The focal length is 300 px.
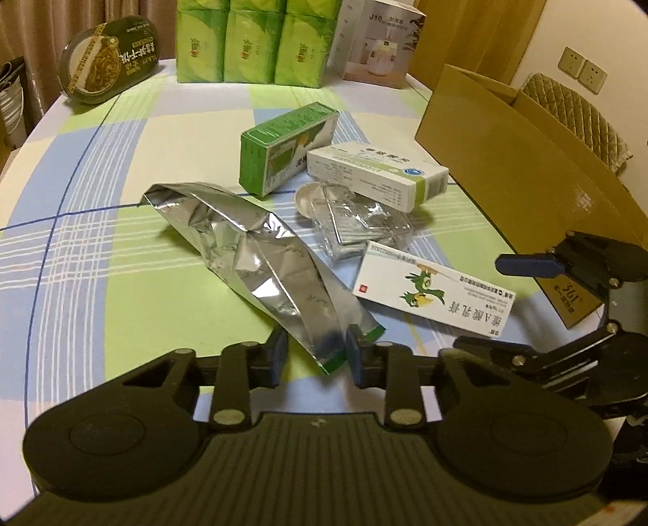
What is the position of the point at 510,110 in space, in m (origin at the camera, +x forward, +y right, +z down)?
(0.247, 0.206, -0.158)

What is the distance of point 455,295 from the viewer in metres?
0.198

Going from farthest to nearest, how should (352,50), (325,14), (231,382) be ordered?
1. (352,50)
2. (325,14)
3. (231,382)

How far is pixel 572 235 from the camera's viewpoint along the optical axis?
0.571 feet

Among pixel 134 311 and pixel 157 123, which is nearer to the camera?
pixel 134 311

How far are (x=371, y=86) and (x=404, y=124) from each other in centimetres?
15.5

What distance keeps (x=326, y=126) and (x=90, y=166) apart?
0.858 feet

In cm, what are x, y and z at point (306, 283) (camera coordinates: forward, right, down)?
(15.0, -0.6, 1.2)

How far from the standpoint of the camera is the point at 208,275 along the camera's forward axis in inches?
8.19

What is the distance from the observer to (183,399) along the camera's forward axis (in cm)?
7.1

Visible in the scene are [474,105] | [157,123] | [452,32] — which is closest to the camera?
[474,105]

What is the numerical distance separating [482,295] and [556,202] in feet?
0.486

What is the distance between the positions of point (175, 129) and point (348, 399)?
0.338 metres

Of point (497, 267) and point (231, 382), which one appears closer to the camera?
point (231, 382)

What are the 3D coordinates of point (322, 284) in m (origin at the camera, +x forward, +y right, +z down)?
(0.153, 0.002, 0.013)

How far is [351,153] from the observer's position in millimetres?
273

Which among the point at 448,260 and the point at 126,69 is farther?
the point at 126,69

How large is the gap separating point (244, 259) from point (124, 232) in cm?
13.6

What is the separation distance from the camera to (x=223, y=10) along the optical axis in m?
0.312

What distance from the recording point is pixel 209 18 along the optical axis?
0.316 m

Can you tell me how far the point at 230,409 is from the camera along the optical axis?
2.44 inches

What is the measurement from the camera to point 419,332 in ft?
0.692

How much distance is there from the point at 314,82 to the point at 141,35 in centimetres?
31.7
